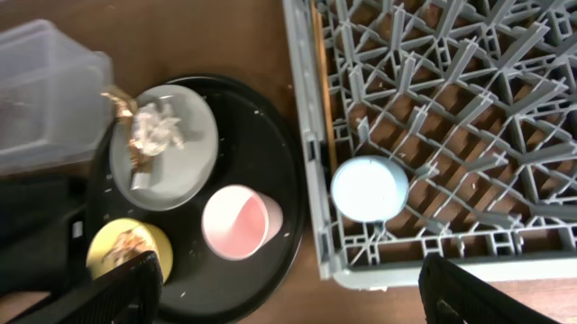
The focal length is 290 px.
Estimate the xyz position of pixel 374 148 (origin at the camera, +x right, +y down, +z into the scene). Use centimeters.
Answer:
(10.7, -1.6, 35.3)

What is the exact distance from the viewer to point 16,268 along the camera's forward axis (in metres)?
0.478

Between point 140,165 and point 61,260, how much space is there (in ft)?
0.637

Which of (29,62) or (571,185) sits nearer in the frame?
(571,185)

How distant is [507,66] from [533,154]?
3.84 inches

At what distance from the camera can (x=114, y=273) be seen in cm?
7.6

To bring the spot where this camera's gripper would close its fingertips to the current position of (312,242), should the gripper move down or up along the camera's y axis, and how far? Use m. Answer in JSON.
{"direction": "down", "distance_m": 0.070}

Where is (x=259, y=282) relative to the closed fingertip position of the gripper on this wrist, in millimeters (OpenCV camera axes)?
(-35, 126, 291)

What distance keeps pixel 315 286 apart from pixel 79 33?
61.6cm

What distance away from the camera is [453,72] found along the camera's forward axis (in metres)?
0.314

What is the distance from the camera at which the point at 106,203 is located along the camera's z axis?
47.1 centimetres

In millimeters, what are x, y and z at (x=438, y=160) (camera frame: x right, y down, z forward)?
(175, 0, 334)

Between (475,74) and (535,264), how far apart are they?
205 mm

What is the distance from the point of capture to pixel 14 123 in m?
0.559

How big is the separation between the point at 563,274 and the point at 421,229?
4.92 inches

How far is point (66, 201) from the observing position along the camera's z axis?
47.0 cm

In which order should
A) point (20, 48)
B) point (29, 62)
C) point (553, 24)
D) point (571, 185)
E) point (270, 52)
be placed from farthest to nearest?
point (29, 62) > point (20, 48) > point (270, 52) > point (553, 24) > point (571, 185)

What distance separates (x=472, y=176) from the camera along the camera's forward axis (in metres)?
0.322

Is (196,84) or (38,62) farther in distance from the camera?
(38,62)

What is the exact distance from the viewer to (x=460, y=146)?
1.082 feet

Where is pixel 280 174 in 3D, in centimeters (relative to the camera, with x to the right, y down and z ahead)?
(-0.7, 1.8, 39.6)

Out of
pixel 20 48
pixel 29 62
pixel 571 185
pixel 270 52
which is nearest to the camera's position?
pixel 571 185

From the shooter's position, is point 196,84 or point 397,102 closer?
point 397,102

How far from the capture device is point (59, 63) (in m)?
0.418

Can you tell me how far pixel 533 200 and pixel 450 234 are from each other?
8.8 centimetres

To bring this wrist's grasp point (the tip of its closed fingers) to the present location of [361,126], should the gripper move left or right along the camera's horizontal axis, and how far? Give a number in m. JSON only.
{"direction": "right", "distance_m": 0.072}

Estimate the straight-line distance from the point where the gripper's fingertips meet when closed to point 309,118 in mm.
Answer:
213
